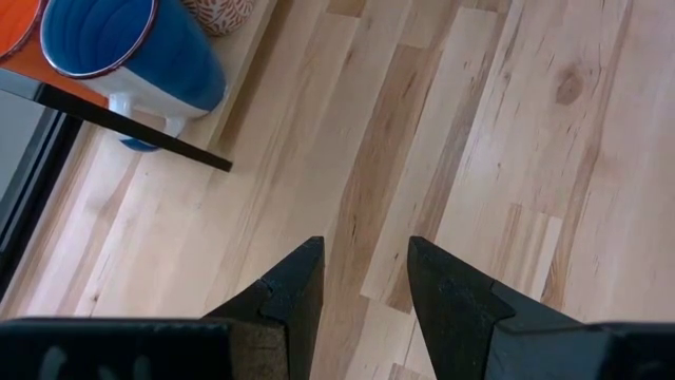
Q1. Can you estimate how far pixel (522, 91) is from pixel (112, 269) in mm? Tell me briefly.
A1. Estimated: 427 mm.

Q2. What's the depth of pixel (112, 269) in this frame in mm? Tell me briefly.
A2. That's 347 mm.

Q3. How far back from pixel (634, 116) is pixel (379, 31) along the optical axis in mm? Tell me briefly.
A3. Estimated 63 mm.

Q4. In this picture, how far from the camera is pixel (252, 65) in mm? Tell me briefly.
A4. Maybe 354 mm.

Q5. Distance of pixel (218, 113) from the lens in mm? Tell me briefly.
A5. Depth: 301 mm.

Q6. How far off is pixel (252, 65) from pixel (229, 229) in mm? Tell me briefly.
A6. My estimate is 170 mm.

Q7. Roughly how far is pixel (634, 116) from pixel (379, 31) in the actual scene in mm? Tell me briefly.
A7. That's roughly 228 mm.

